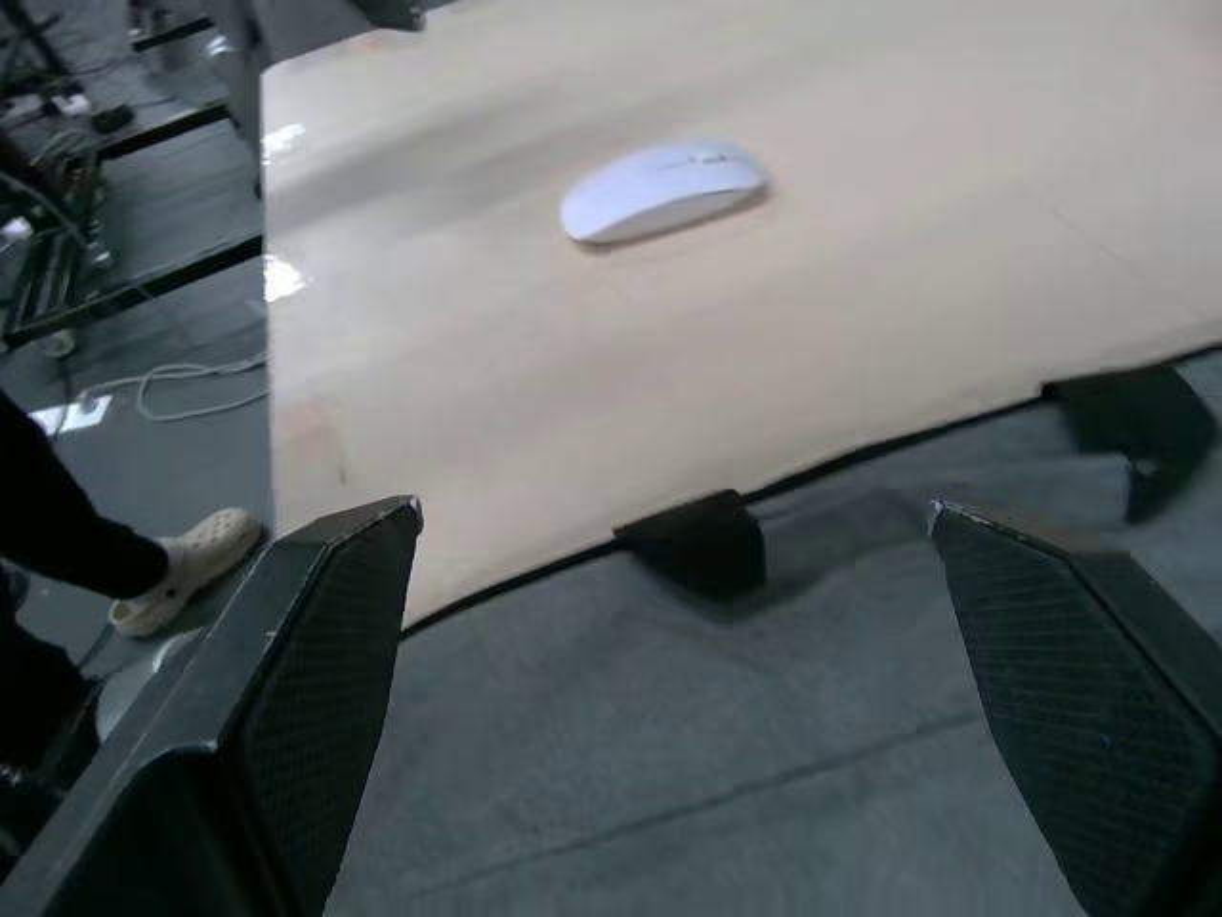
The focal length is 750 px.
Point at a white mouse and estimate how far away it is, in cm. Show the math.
Position in the image: (659, 190)
Edges: (561, 219), (753, 160)
Apparent size = √((753 - 561)² + (219 - 160)²) = 201 px
True size ≈ 10.5 cm
Distance from the camera = focal length · true size / apparent size = 750 · 10.5 / 201 = 39.2 cm
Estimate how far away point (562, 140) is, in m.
0.447
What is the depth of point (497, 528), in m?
0.269
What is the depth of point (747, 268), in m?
0.339
